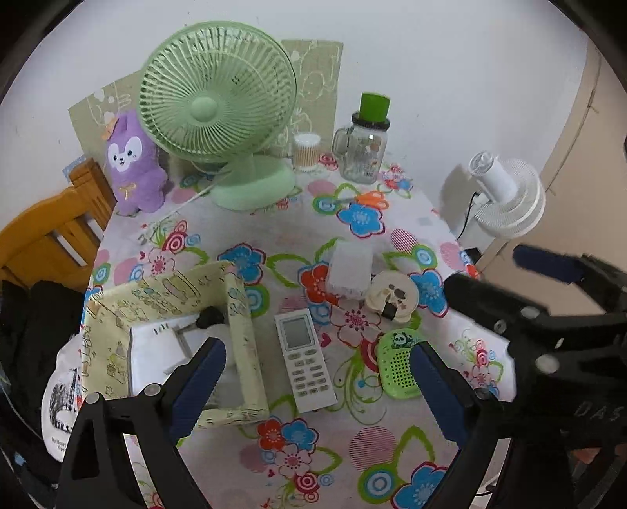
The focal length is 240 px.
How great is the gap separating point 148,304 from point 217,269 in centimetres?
10.5

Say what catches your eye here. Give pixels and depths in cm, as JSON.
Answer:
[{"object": "green desk fan", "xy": [219, 105], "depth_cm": 20.9}, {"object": "white floor fan", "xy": [508, 196], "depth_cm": 52.2}, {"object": "cotton-swab jar", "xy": [306, 152], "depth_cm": 44.7}, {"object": "purple plush", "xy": [133, 165], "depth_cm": 32.2}, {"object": "flowered tablecloth", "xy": [274, 234], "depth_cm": 38.2}, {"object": "yellow fabric bin", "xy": [239, 337], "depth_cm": 19.4}]

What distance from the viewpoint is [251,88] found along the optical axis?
0.202 meters

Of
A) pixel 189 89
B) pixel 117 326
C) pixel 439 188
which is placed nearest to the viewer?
pixel 189 89

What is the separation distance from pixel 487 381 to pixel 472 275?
18.7 cm

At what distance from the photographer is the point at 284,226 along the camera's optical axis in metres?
0.393

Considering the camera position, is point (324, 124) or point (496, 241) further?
point (496, 241)

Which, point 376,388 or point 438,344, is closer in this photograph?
point 376,388

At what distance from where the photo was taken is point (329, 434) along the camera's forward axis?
0.228 metres

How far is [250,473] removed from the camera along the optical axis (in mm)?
194

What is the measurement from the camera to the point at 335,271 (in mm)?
315

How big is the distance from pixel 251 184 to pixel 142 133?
25.1cm

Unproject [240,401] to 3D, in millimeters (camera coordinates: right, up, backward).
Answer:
(-84, -143, -234)

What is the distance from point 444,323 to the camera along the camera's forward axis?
0.310m

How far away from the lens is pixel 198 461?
0.194 metres

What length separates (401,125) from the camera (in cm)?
51.3

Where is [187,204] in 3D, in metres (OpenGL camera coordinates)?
(-0.257, 0.138, -0.419)

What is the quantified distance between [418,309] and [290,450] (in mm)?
252
